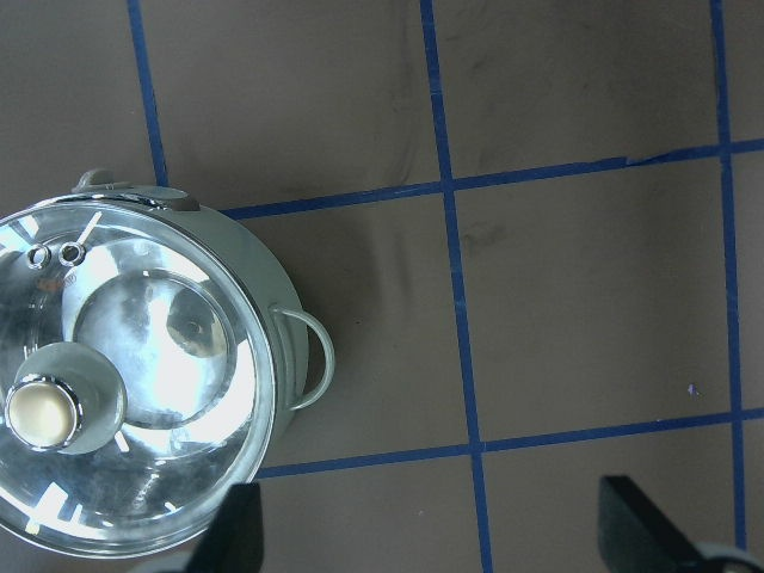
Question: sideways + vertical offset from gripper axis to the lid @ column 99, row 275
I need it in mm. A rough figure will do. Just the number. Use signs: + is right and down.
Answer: [-229, -43]

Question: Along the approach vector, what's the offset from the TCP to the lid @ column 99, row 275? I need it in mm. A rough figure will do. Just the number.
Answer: 265

